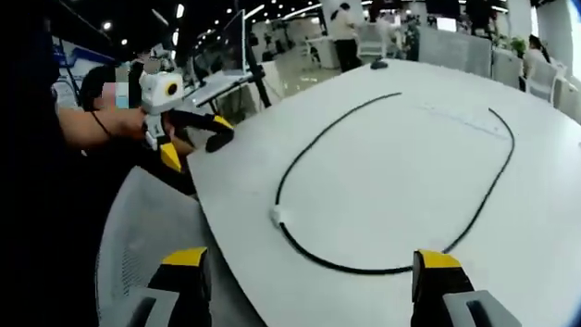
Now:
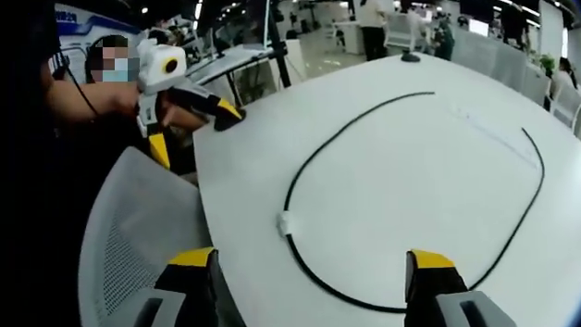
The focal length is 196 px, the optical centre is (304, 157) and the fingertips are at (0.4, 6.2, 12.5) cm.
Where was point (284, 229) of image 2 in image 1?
[277, 219]
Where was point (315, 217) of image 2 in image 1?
[303, 206]
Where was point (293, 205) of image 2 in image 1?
[283, 199]
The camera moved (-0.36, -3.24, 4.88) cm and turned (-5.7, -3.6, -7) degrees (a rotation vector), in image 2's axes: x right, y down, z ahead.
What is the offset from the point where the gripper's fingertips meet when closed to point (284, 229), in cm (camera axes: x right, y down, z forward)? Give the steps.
Same point in image 1: (277, 219)
Lens distortion: small
Corrected for the turn = (277, 219) rotated by (5.7, 3.6, 7) degrees = (284, 195)
Shift in y = 195 − 229 = -34 px
Pixels from centre = 195 − 157 = 38 px
Depth = (focal length × move down − pixels from centre × move ahead) / shift = (196 × (-3.24) − 38 × 4.88) / (-34) = (-635.04 − 185.44) / (-34) = -820.48 / (-34) = 24.1 cm
Right of the camera ≈ -2.6 cm
Down from the camera ≈ 9.2 cm
From the fingertips = (right, down, depth) − fingertips = (-2.6, 9.2, 24.1) − (0.4, 6.2, 12.5) = (-3.0, 3.0, 11.6) cm
Between the fingers? no
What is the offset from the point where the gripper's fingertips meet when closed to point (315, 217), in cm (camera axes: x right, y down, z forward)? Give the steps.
Same point in image 1: (303, 206)
Lens distortion: small
Corrected for the turn = (303, 206) rotated by (5.7, 3.6, 7) degrees = (311, 186)
Shift in y = 186 − 217 = -31 px
Pixels from centre = 186 − 157 = 29 px
Depth = (focal length × move down − pixels from centre × move ahead) / shift = (196 × (-3.24) − 29 × 4.88) / (-31) = (-635.04 − 141.52) / (-31) = -776.56 / (-31) = 25.1 cm
Right of the camera ≈ 1.3 cm
Down from the camera ≈ 7.9 cm
From the fingertips = (right, down, depth) − fingertips = (1.3, 7.9, 25.1) − (0.4, 6.2, 12.5) = (0.9, 1.7, 12.6) cm
Between the fingers? no
